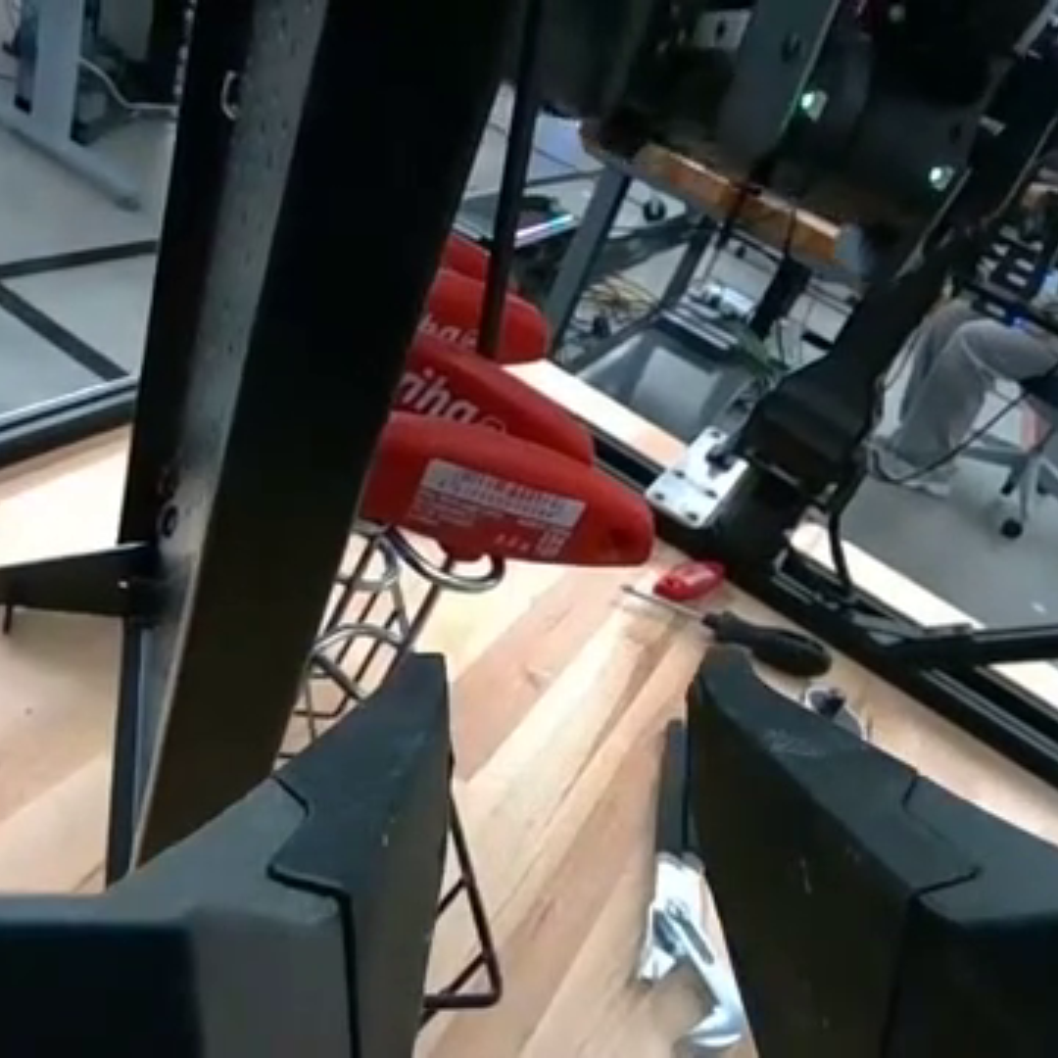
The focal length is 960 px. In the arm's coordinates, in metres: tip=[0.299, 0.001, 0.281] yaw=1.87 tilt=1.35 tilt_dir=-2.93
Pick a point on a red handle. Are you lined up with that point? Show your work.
Red handle: pixel (465, 486)
Going straight down, the gripper lands: below the picture
Gap right in the picture ~ -0.007 m
Gap up in the picture ~ 0.078 m
Picture right, in the arm's axes = (cos(yaw), sin(yaw)) = (cos(1.87), sin(1.87)) = (-0.295, 0.956)
Picture up, in the arm's axes = (-sin(yaw), cos(yaw)) = (-0.956, -0.295)
Move = gap right * picture right + gap up * picture up = -0.007 * (-0.295, 0.956) + 0.078 * (-0.956, -0.295) = (-0.073, -0.030) m
Goal = tip + move = (0.299, 0.001) + (-0.073, -0.030) = (0.226, -0.029) m
Length of the move = sqrt((-0.073)**2 + (-0.030)**2) = 0.079 m
Lined up (within 0.02 m)? 0.079 >= 0.02, so no
